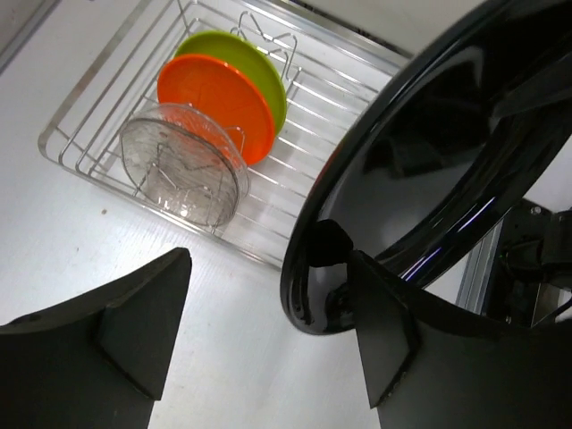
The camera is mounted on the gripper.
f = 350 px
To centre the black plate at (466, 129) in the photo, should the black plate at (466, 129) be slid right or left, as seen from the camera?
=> left
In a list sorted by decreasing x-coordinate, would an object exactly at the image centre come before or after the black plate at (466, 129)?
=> after
